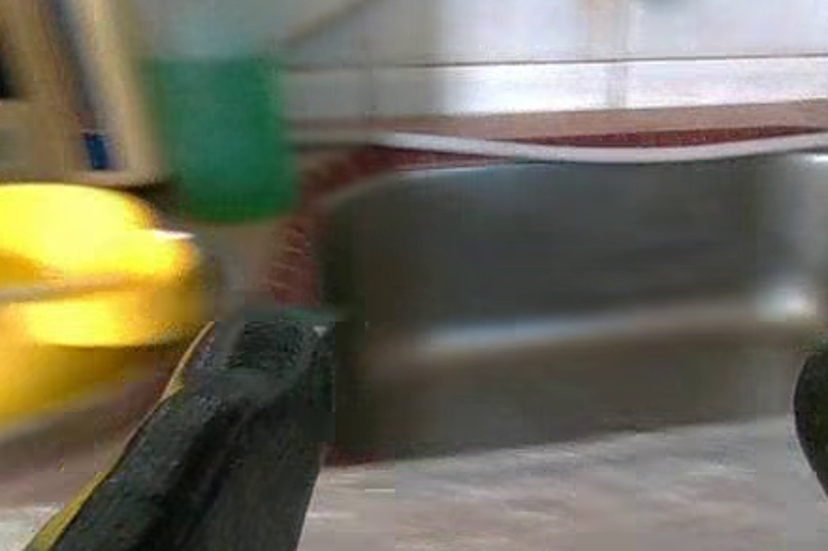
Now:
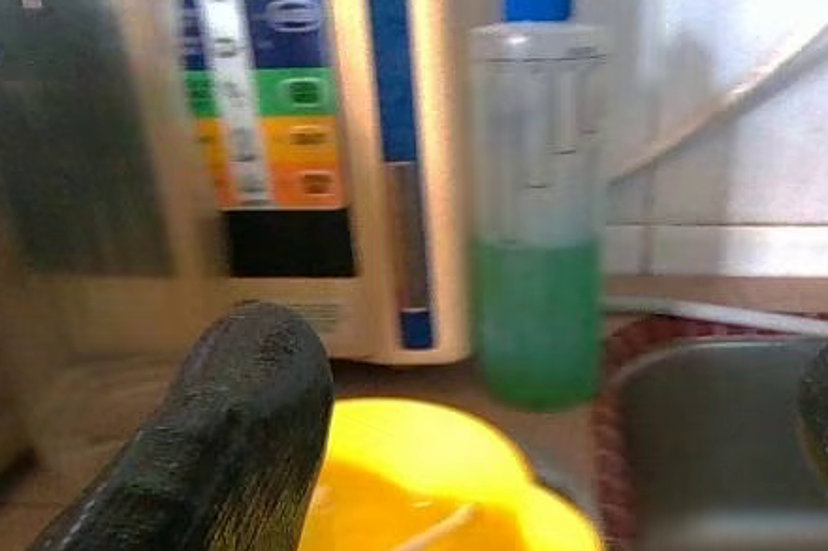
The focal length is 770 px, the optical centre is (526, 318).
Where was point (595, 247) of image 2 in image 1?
[268, 63]
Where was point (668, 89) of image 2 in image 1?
out of view
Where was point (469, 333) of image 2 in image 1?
[158, 157]
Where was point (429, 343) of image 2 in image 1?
[115, 164]
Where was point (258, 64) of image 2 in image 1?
out of view
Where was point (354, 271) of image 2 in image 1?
[11, 92]
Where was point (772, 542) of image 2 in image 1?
[498, 351]
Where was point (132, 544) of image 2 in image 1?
on the gripper
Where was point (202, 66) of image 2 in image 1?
out of view
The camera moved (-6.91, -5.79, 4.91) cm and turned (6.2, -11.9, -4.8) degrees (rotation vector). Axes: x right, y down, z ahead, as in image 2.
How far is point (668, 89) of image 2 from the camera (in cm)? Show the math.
Match in image 1: out of view, so can't triangulate
Estimated depth ≈ 48.5 cm
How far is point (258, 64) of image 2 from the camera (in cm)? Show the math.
Match in image 1: out of view, so can't triangulate
Estimated depth ≈ 31.5 cm
